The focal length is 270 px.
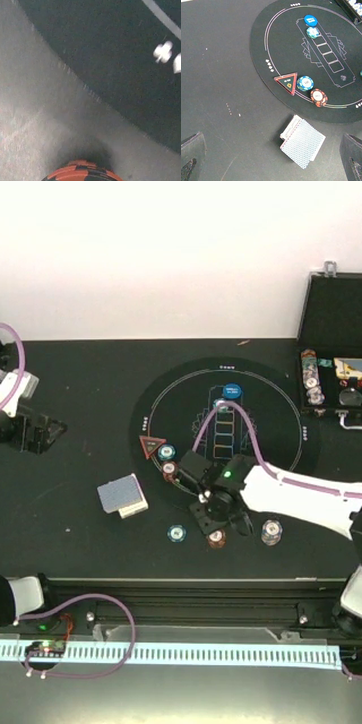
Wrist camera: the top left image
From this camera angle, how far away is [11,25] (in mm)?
138

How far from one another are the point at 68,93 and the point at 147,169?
0.063 metres

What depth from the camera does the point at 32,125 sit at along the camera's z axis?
14.6cm

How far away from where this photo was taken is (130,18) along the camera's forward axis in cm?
13.8

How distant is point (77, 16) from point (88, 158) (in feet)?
0.249

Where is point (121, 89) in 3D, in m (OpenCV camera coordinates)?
(0.016, 0.000, 0.143)

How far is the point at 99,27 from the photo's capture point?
138 mm

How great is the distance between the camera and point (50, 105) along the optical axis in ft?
0.475

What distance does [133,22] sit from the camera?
13.8cm

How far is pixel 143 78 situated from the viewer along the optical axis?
5.60 inches

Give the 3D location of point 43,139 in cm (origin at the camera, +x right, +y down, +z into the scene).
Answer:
(-2.6, 2.7, 14.8)

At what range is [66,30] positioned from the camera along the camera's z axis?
0.452ft

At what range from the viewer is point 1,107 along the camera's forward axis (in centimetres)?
14.5

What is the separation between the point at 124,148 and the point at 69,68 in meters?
0.053

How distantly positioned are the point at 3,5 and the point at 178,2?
0.086 metres

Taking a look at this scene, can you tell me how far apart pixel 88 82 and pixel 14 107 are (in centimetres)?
4.3

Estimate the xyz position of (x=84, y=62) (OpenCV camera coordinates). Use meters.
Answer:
(-0.003, -0.014, 0.140)

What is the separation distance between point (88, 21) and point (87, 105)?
4.3 centimetres
